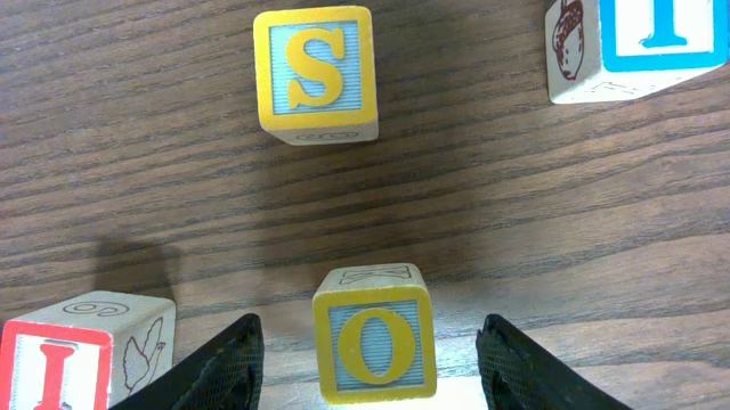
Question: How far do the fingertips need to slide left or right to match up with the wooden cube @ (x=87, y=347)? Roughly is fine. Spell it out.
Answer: left three inches

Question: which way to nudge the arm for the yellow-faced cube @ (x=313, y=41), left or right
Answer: left

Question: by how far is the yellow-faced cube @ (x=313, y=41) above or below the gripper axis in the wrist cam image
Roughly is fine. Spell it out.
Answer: up three inches

